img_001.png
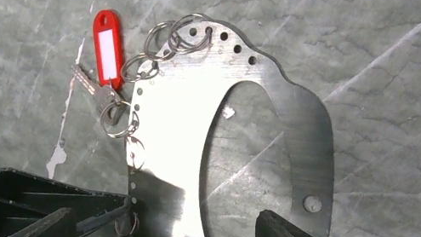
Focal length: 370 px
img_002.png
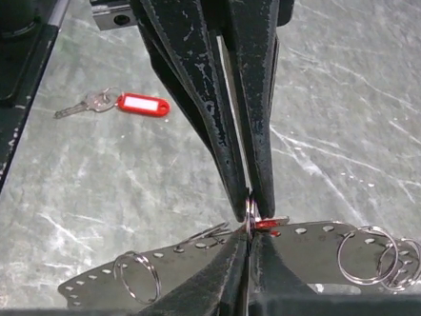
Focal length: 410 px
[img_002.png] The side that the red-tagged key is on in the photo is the left.
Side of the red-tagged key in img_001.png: left.
